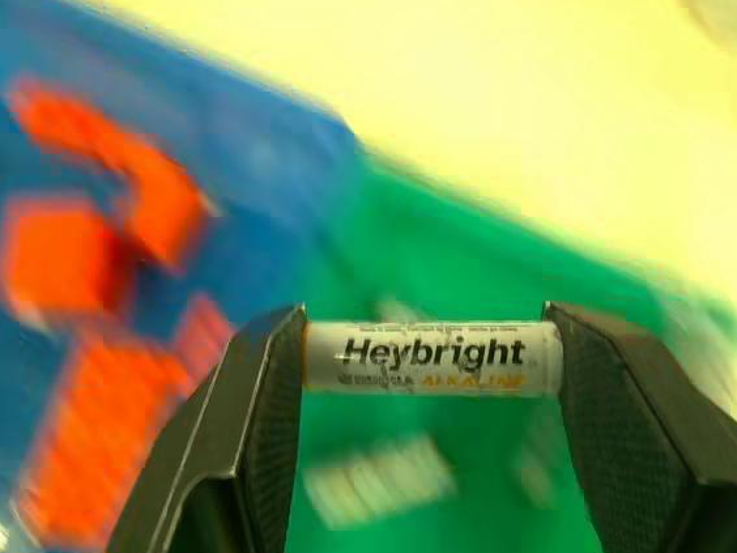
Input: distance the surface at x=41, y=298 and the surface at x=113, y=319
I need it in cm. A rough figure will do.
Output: 2
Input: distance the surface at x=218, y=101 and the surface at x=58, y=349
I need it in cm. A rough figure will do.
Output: 10
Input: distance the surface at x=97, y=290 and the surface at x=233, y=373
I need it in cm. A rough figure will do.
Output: 12
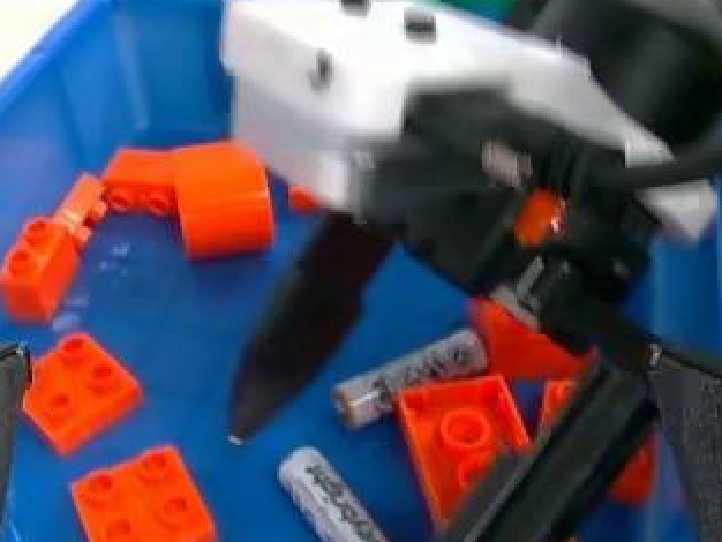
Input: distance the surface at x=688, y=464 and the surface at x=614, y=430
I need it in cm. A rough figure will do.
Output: 9
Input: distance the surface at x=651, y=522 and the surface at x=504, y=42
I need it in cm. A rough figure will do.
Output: 12
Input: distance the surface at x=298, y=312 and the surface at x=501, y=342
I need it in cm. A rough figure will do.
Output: 6
